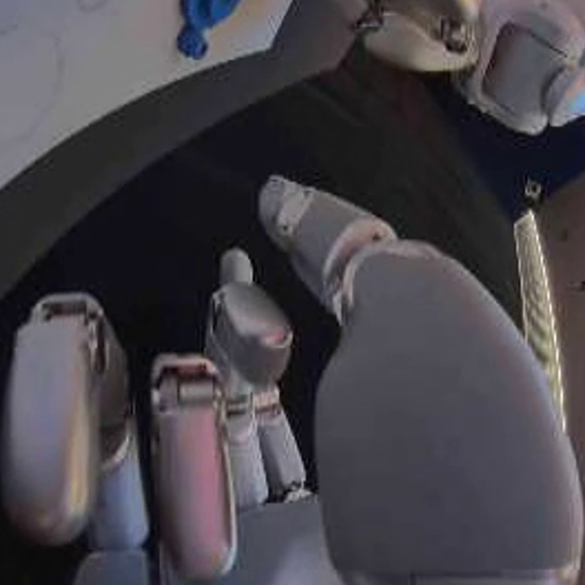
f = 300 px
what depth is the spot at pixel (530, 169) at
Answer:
around 161.6cm
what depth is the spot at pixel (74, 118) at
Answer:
around 16.5cm
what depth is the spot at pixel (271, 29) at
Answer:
around 31.0cm
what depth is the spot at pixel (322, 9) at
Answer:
around 37.1cm
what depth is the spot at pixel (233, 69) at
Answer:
around 31.9cm
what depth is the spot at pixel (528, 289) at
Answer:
around 143.2cm
